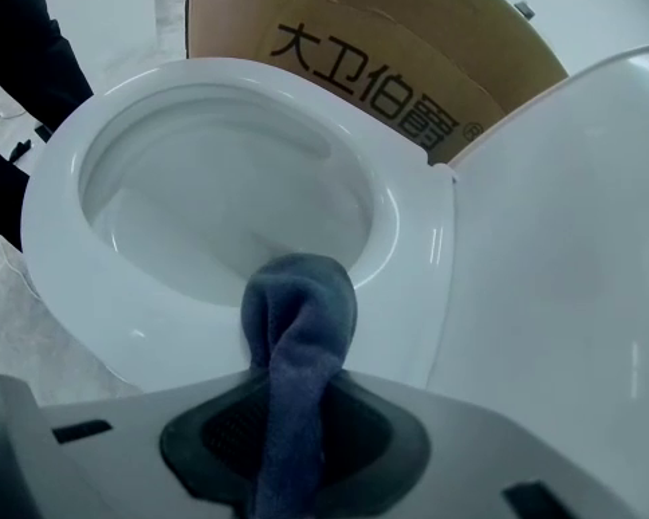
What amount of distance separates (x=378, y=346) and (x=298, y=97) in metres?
0.286

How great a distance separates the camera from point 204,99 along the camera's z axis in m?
0.206

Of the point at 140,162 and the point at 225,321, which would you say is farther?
the point at 140,162

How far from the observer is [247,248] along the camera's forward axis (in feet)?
1.183

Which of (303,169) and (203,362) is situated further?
(303,169)

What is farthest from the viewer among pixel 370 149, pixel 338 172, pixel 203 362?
pixel 338 172

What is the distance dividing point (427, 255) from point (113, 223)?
0.337 metres

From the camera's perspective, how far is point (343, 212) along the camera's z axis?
314 millimetres

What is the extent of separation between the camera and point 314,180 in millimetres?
311

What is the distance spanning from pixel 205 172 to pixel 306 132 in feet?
0.548

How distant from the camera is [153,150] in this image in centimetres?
20.6

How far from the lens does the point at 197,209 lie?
28.1cm

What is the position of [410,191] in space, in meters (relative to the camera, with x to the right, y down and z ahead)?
(0.095, -0.074, 0.211)

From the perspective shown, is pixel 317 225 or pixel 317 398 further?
pixel 317 225

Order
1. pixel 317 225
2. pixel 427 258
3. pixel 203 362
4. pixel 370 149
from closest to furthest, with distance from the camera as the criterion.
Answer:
pixel 203 362 → pixel 427 258 → pixel 370 149 → pixel 317 225

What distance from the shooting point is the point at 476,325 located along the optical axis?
130 mm

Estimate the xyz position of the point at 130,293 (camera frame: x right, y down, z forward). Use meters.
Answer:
(-0.132, 0.022, 0.101)

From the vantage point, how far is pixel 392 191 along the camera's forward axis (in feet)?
0.684

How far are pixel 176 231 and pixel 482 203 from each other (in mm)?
379

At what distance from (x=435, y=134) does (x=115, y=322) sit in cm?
48.3

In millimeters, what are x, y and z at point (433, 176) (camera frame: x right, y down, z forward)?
(136, -102, 230)

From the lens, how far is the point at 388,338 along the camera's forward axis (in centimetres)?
14.5

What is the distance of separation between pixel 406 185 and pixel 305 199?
0.552 ft
